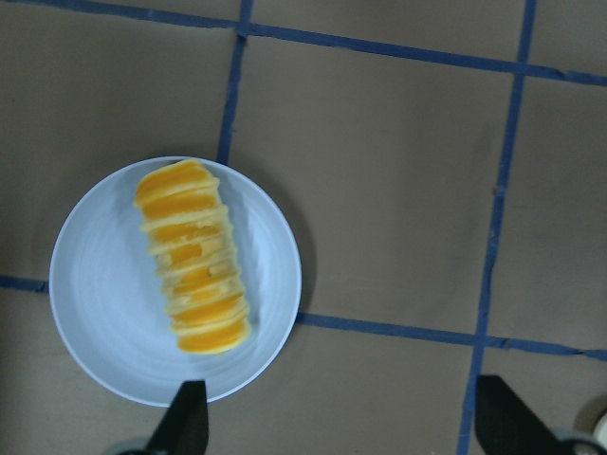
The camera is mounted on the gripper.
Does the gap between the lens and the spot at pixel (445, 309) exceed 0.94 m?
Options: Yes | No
No
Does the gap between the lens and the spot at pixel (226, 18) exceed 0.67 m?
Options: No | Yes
No
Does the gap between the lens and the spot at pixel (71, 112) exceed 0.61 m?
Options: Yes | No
No
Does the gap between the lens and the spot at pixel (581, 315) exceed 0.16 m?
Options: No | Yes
Yes
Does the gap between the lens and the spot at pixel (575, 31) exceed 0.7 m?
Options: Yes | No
No
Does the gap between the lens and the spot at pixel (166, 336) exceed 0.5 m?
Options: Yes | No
No
